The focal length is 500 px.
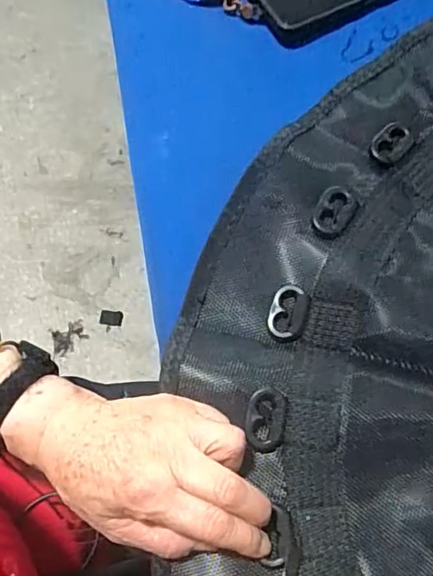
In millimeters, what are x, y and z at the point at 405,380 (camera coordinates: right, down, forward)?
(132, 65, 340)

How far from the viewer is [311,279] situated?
365 millimetres

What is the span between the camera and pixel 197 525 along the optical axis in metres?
0.27

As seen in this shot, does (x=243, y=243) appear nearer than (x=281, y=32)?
Yes

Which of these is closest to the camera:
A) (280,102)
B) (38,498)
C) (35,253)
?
(38,498)

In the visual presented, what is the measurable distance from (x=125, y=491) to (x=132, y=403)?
0.201 ft

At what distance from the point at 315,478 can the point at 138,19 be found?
0.41m

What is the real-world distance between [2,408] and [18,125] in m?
1.24

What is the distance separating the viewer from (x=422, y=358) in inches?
13.55

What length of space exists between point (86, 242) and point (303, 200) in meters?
0.93

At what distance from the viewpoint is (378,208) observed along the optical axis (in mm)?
388

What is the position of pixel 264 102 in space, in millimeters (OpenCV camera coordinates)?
(40, -145, 445)

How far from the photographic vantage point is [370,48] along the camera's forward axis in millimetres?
467

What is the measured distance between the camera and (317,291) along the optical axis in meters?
0.36

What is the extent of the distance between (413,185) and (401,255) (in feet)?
0.21

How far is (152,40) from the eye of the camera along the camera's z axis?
47.7 cm

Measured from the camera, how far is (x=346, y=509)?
30.5 centimetres

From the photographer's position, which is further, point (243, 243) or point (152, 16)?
point (152, 16)

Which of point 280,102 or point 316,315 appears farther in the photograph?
point 280,102

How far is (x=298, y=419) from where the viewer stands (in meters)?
0.32

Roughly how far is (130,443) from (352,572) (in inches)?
6.41

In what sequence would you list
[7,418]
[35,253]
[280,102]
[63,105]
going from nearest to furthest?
1. [7,418]
2. [280,102]
3. [35,253]
4. [63,105]

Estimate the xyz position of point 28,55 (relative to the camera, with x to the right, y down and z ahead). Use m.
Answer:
(-0.492, -0.591, 1.496)
